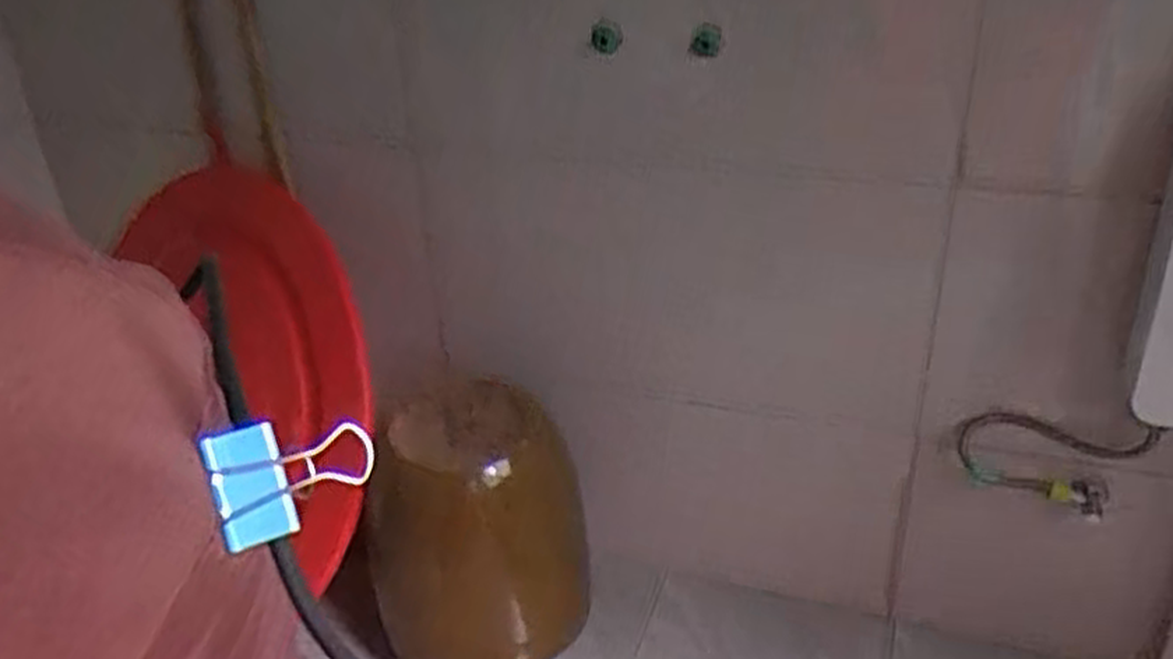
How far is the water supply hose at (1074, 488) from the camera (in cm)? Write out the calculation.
Endpoints: (956, 427), (1152, 448)
Actual span ≈ 28.2 cm
Span in the image = sqrt((1152 - 956)^2 + (448 - 427)^2) = 197 px
Focal length ≈ 930 px
Depth = focal length * actual span / span in the image = 930 * 28.2 / 197 = 133.1 cm
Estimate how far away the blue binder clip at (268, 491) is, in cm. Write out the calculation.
Endpoints: (212, 497), (373, 452)
Actual span ≈ 3.8 cm
Span in the image = sqrt((373 - 212)^2 + (497 - 452)^2) = 167 px
Depth = focal length * actual span / span in the image = 930 * 3.8 / 167 = 21.2 cm
